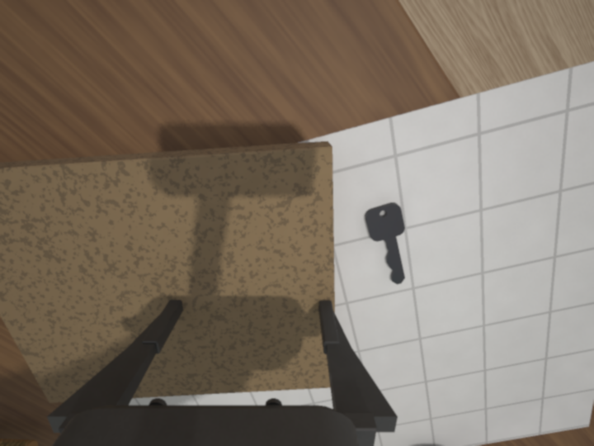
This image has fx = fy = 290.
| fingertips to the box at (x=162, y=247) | 5 centimetres |
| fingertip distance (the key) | 8 centimetres |
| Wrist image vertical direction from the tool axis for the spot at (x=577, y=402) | down |
